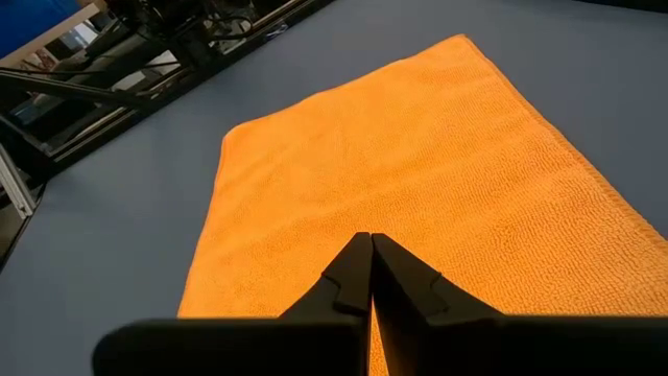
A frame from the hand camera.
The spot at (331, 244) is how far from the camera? approx. 0.246 m
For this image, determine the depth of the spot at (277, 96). approx. 0.462 m
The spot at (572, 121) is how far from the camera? approx. 0.233 m
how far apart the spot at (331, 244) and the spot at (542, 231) approx. 0.133 m
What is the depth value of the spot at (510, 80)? approx. 0.288 m
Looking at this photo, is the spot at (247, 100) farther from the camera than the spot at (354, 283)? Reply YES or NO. YES
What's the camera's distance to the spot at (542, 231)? approx. 0.187 m
